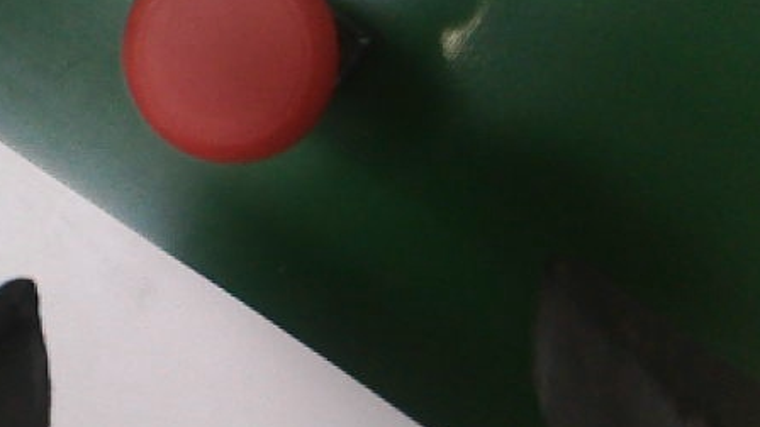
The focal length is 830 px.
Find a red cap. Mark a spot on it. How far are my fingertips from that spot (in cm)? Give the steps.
Where the fingertips would meet: pixel (303, 334), depth ≈ 11.7 cm
Red cap: pixel (231, 48), depth ≈ 11.9 cm
Forward = object depth - fingertip depth = 11.9 - 11.7 = 0.2 cm
Right of the fingertips ≈ -1.0 cm
Down from the fingertips ≈ -4.0 cm
Straight-line distance = √(forward² + right² + down²) = √(0.2² + (-1.0)² + (-4.0)²) = 4.1 cm
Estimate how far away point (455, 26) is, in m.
0.208
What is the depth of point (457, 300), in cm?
21.6
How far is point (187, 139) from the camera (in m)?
0.122
